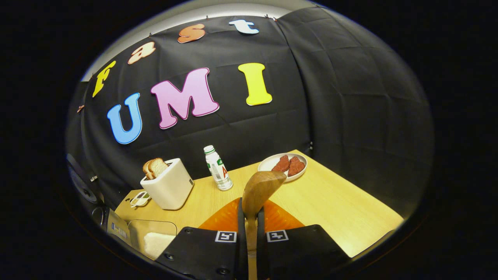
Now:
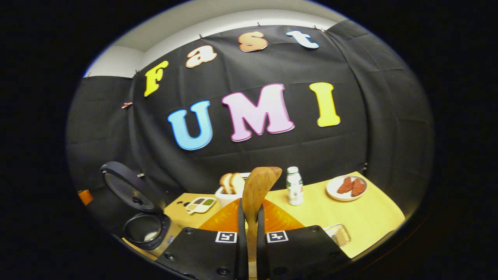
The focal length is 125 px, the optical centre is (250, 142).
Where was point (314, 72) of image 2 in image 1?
[246, 55]
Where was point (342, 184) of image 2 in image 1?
[277, 164]
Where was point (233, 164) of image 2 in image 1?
[164, 153]
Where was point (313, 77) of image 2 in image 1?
[244, 59]
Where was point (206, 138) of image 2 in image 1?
[138, 129]
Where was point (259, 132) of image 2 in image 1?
[184, 116]
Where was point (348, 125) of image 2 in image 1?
[282, 103]
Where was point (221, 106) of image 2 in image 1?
[150, 96]
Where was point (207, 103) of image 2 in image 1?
[138, 94]
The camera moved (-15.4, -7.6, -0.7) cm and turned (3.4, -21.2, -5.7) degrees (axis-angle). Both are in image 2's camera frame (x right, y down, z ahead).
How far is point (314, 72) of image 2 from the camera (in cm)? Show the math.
Same point in image 1: (246, 55)
Lens distortion: too large to triangulate
Estimated depth ≈ 60.7 cm
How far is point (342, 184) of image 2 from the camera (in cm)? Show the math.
Same point in image 1: (277, 164)
Lens distortion: too large to triangulate
Estimated depth ≈ 44.4 cm
